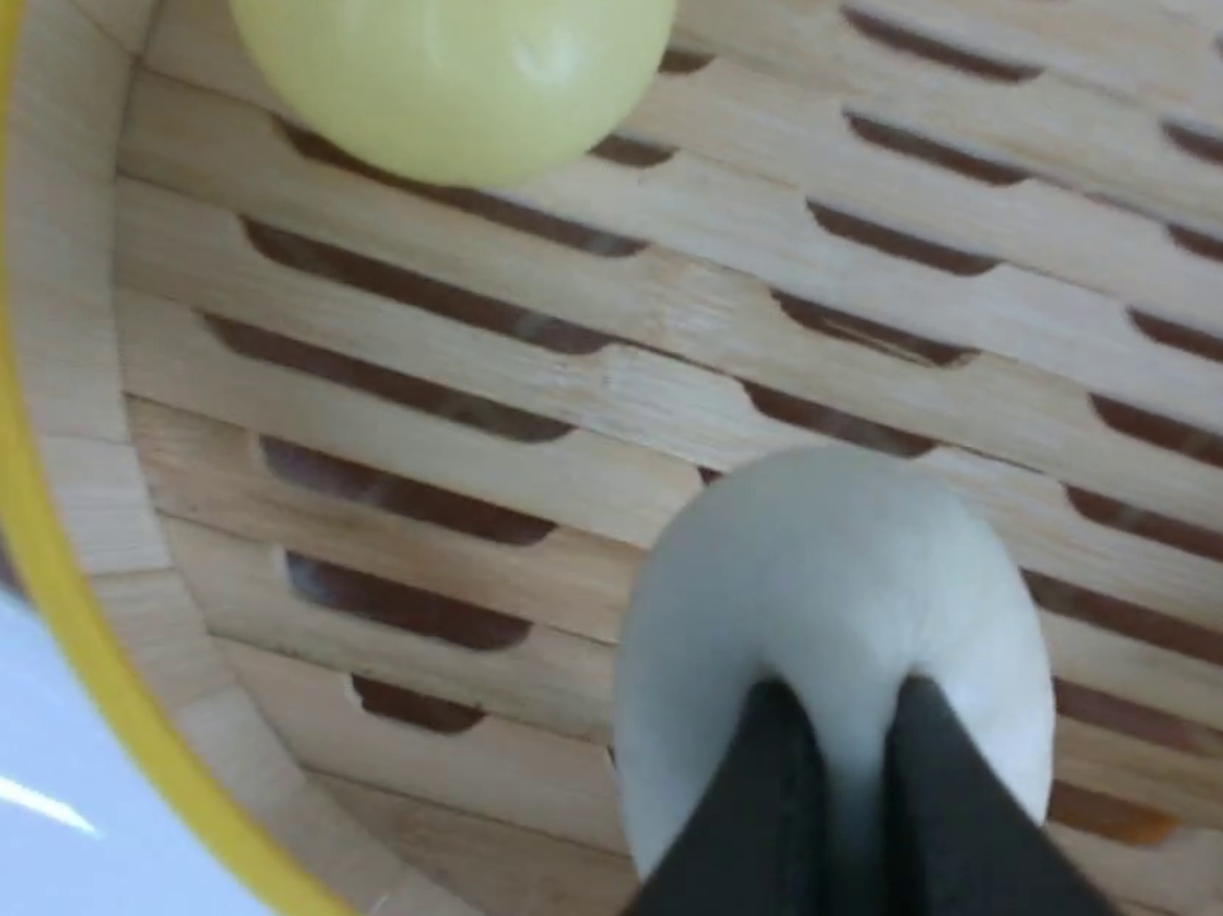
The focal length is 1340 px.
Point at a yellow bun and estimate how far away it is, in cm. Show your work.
Location: (450, 2)
Opposite edges: (240, 31), (668, 31)
Size in the image = 668 - 240 = 428 px
True size: about 5.3 cm
Distance = focal length * true size / size in the image = 1340 * 5.3 / 428 = 16.6 cm
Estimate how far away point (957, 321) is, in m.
0.202
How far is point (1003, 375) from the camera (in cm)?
20.3
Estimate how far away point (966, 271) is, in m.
0.203
